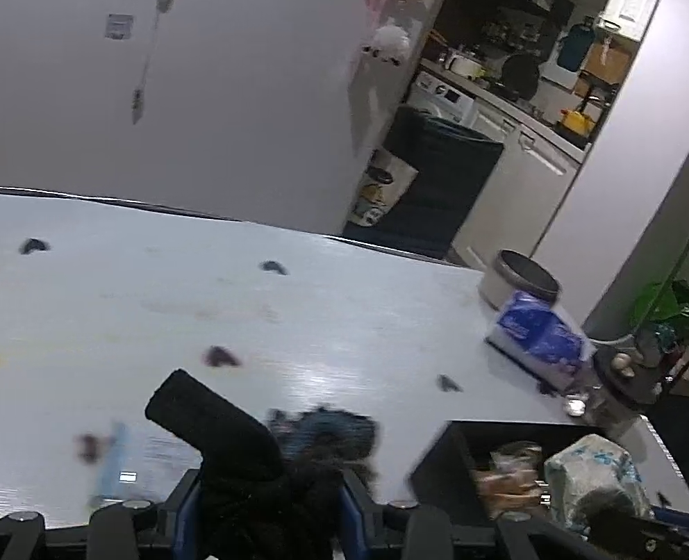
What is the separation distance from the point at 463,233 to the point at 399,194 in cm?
132.2

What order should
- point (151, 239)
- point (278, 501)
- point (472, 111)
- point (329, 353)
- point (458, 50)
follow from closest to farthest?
1. point (278, 501)
2. point (329, 353)
3. point (151, 239)
4. point (472, 111)
5. point (458, 50)

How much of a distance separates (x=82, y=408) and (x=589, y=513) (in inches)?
12.76

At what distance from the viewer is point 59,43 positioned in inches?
36.19

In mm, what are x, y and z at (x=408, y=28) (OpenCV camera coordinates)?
(169, -606, 1139)

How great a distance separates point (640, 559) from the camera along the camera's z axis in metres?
0.170

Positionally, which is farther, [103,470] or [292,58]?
[292,58]

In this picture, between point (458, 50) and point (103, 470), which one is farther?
point (458, 50)

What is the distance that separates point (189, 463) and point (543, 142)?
2.275m

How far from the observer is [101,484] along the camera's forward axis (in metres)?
0.279

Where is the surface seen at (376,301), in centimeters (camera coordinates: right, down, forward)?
(3.7, 2.5, 60.2)

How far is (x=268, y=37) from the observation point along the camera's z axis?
42.07 inches

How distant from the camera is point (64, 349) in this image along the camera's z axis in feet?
1.181

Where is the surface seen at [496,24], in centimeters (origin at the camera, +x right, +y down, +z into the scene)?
(107.8, -177.1, 315.7)

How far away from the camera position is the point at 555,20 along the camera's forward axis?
2.683 meters

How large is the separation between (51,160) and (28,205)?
0.660 meters

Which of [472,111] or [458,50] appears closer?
[472,111]

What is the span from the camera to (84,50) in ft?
3.114

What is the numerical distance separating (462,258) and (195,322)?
234.9 cm

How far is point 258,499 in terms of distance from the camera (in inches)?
4.96

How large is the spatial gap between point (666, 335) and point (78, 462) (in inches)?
78.19

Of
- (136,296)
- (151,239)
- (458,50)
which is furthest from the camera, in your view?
(458,50)

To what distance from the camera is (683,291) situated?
170.0cm
